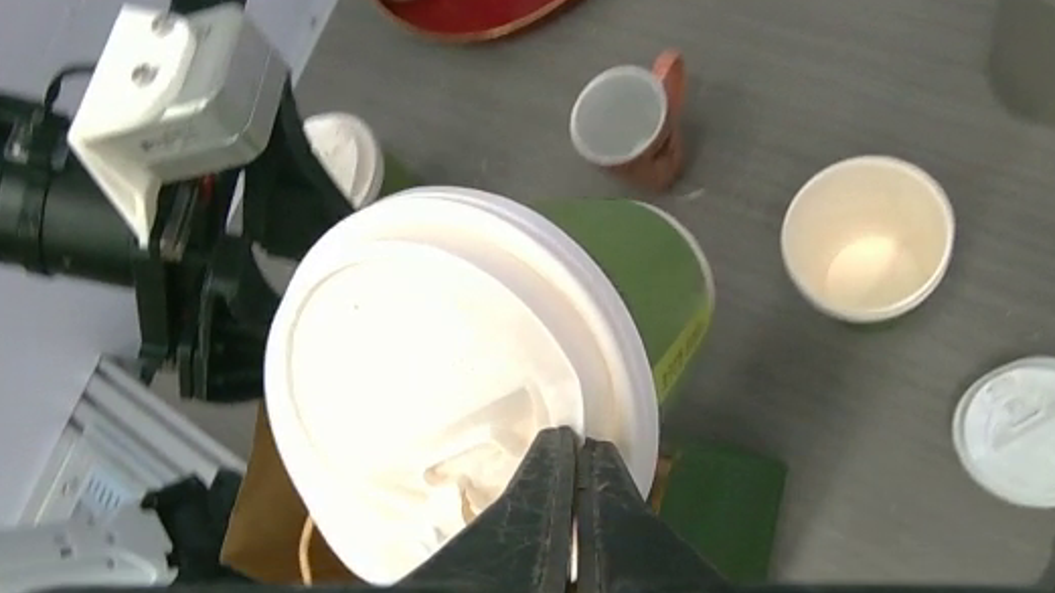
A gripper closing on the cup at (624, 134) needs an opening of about 7 cm.
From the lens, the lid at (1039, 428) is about 47 cm away.
